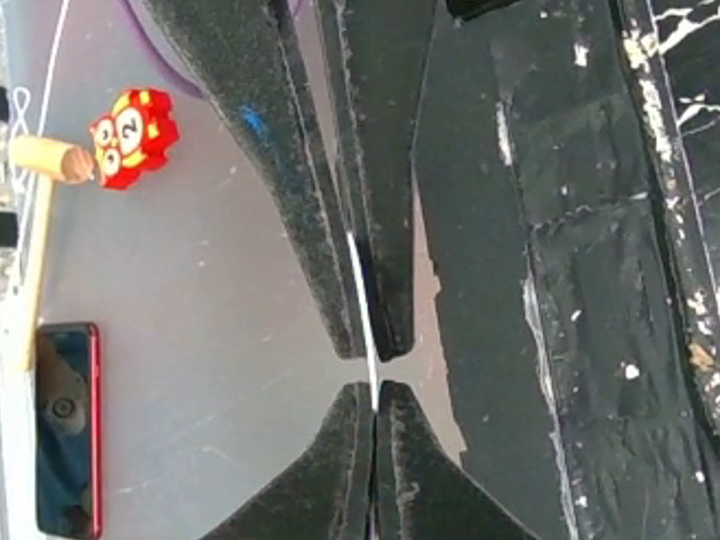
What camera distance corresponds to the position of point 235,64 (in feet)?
0.344

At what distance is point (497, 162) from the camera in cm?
42.5

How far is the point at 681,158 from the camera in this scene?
14.53 inches

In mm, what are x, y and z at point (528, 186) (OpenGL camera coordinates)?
(82, 40, -414)

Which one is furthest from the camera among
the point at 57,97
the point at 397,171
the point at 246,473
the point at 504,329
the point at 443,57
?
the point at 57,97

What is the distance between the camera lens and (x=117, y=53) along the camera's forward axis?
0.628m

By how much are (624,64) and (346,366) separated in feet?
0.707

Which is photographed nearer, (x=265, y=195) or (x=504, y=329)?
(x=504, y=329)

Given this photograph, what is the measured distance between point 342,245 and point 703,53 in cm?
29.7

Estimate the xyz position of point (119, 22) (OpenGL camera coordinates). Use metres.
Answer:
(-0.174, 0.179, -0.628)

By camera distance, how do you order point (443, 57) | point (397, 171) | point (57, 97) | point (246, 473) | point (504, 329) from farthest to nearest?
point (57, 97)
point (246, 473)
point (443, 57)
point (504, 329)
point (397, 171)

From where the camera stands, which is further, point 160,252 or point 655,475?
point 160,252

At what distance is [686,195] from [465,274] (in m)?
0.116

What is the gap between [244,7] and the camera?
100 millimetres

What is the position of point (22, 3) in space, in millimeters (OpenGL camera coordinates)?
(-275, 218, -711)

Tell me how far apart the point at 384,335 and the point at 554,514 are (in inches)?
11.58

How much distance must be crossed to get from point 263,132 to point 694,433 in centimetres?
30.7

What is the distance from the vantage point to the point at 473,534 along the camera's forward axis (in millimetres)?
81

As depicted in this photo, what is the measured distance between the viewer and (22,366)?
2.204 ft

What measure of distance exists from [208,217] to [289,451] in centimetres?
16.0

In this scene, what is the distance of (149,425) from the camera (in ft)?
1.919

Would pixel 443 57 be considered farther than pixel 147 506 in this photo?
No

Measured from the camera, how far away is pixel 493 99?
0.428 m
